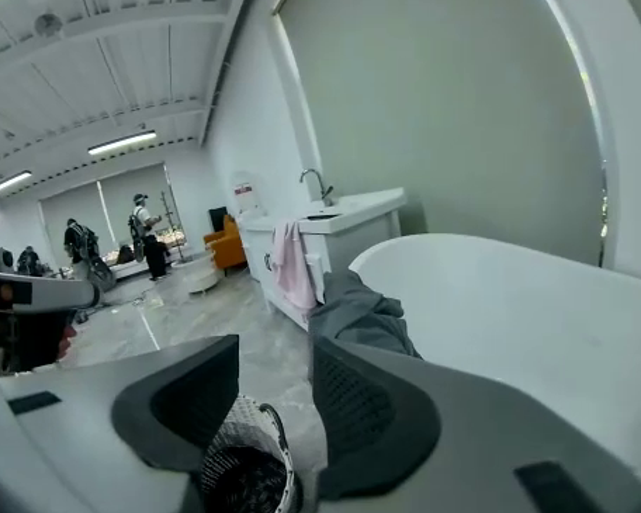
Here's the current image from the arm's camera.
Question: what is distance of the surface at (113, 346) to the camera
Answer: about 137.1 cm

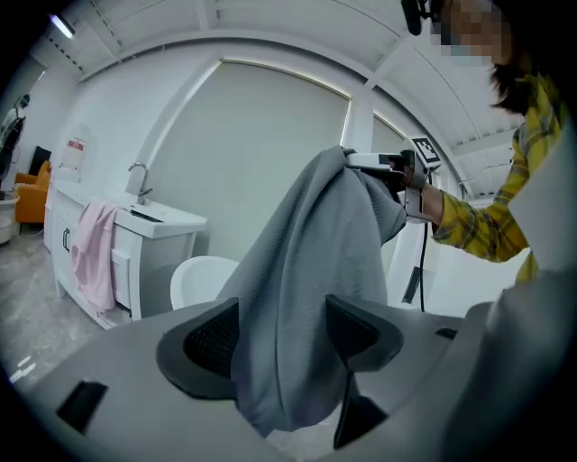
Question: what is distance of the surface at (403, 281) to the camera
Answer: about 109.1 cm

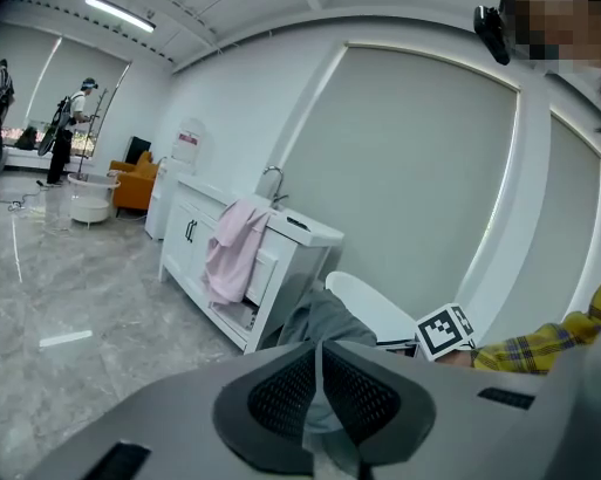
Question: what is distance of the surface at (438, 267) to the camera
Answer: about 89.4 cm

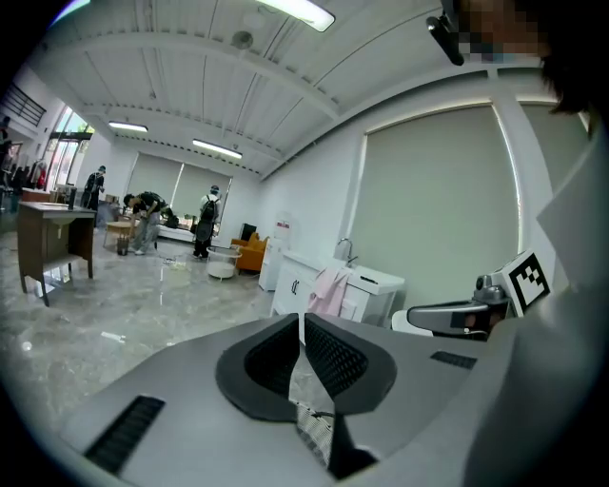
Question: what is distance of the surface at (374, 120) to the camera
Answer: about 137.1 cm

